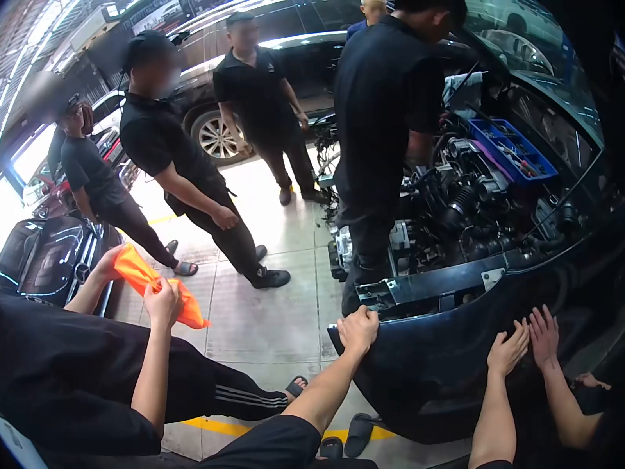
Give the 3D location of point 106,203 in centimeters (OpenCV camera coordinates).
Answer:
(-129.8, -18.6, 108.4)

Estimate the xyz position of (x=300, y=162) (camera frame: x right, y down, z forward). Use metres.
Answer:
(-0.086, -0.532, 1.714)

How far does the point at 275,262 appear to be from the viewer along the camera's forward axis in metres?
1.72

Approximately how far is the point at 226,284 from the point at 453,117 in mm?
1926

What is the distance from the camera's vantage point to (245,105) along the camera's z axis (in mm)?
1304

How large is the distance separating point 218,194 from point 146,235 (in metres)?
0.87

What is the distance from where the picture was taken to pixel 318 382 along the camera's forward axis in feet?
1.14

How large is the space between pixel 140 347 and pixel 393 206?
34.90 inches

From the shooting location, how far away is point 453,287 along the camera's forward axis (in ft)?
1.91

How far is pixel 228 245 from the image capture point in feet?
4.16

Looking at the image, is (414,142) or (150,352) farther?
(414,142)

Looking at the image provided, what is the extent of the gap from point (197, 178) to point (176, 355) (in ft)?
2.23

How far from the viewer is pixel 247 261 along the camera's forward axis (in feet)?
4.75

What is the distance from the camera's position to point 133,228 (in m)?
1.29

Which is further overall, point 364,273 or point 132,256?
point 364,273

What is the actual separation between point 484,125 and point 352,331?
122.7 cm

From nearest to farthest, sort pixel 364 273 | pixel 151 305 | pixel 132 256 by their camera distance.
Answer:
pixel 151 305 < pixel 132 256 < pixel 364 273

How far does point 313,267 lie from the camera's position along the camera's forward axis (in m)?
1.69

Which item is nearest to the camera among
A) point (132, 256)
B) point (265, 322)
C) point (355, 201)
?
point (132, 256)

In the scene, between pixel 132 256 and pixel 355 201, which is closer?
pixel 132 256

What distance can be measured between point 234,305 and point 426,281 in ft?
4.41

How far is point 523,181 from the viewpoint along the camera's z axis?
0.70 meters

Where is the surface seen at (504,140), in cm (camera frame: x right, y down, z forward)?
(95.9, -45.0, 83.0)
